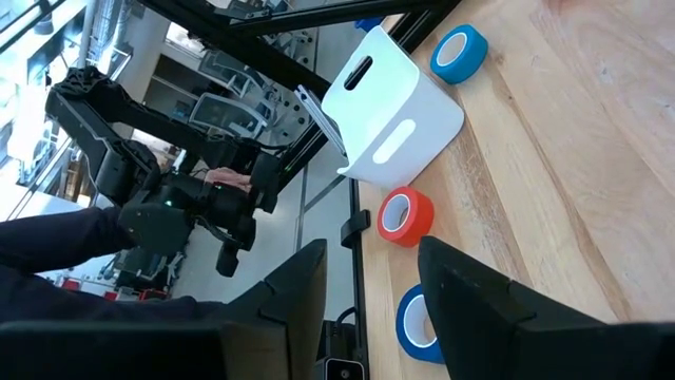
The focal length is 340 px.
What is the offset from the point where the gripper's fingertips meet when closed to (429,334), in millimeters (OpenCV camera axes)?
(64, 98, 168)

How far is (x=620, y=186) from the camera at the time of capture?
221mm

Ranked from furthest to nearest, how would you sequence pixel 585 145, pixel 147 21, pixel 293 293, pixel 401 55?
pixel 147 21 > pixel 401 55 > pixel 585 145 > pixel 293 293

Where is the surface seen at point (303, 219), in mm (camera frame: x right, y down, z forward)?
(-276, 209, 2630)

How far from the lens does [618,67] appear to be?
25.1 centimetres

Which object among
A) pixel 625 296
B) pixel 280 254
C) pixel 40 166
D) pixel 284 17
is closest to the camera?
pixel 625 296

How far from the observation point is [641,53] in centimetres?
24.2

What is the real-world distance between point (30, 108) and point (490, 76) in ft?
15.909

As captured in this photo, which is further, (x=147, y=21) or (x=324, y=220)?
(x=147, y=21)

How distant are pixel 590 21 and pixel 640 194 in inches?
6.46

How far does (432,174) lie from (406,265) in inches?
4.05

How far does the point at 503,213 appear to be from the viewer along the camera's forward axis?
284 millimetres

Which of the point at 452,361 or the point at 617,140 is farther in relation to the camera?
the point at 617,140

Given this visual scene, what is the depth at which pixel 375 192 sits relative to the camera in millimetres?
449

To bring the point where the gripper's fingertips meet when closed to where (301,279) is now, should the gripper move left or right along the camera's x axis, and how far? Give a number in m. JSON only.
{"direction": "left", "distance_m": 0.019}

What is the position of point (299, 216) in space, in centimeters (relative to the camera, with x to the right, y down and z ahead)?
(-31.9, 19.8, 271.4)

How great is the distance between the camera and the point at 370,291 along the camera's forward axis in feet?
1.263

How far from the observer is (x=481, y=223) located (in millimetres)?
300

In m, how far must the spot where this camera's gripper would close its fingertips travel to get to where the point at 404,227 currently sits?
0.241

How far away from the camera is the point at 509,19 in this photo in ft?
1.195

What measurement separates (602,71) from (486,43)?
0.455 feet

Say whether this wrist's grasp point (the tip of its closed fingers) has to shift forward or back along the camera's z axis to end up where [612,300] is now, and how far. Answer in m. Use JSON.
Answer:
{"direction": "forward", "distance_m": 0.094}

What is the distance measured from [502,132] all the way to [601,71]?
85 millimetres

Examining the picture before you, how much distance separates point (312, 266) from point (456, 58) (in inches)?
14.17

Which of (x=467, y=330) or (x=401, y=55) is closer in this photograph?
(x=467, y=330)

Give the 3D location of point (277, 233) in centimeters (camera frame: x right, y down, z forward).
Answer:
(-52.7, 36.0, 293.4)

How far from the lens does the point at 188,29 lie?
1.545ft
